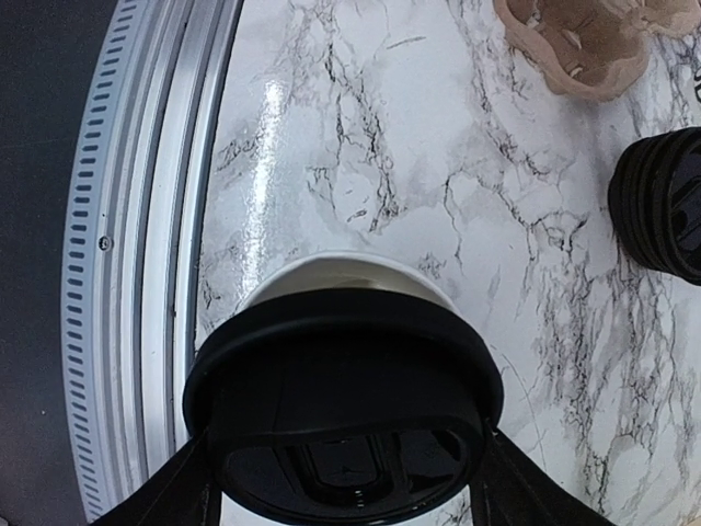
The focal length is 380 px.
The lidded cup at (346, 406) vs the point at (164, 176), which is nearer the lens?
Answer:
lidded cup at (346, 406)
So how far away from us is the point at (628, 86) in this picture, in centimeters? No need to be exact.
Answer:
17
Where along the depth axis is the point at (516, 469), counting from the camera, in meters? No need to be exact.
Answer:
0.07
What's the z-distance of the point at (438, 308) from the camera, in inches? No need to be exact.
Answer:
3
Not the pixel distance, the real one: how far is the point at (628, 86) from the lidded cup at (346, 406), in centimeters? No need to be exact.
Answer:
24
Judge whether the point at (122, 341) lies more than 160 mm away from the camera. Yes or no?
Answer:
Yes.
